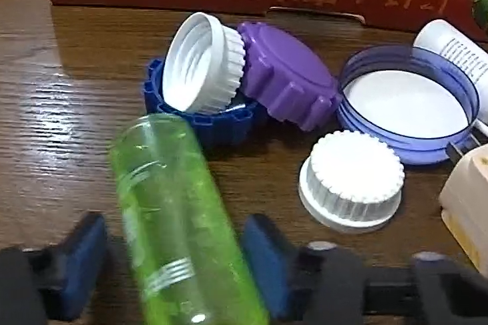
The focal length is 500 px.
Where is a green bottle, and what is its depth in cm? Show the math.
Pixel: (183, 239)
Edge pixels: (127, 251), (231, 226)
Size in pixels = sqrt((231 - 127)**2 + (251 - 226)**2) = 107 px
Real size ~ 2.9 cm
Depth = focal length * real size / size in pixels = 500 * 2.9 / 107 = 13.6 cm
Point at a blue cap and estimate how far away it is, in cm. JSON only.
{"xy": [219, 119], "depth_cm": 18.7}
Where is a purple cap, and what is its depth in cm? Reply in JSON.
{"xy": [286, 76], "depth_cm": 18.7}
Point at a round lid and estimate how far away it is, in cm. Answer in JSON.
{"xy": [406, 106], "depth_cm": 21.6}
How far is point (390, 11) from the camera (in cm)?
27.0
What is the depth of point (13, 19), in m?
0.28
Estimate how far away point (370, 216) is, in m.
0.17
